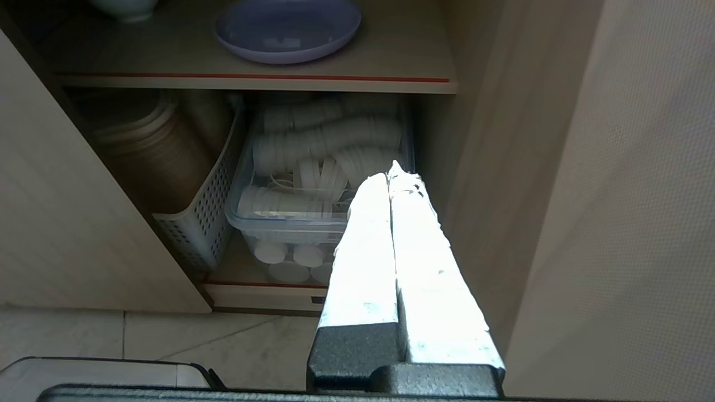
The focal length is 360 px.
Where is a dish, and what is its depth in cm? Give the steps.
Position in the image: (288, 27)
Opposite edges: (214, 32), (356, 32)
Size in the image = 356 − 214 = 142 px
Physical size ≈ 18.6 cm
Depth = focal length × physical size ÷ size in the image = 360 × 18.6 ÷ 142 = 47.2 cm
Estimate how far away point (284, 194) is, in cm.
59.0
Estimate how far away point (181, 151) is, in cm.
59.4
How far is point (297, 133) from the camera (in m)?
0.689
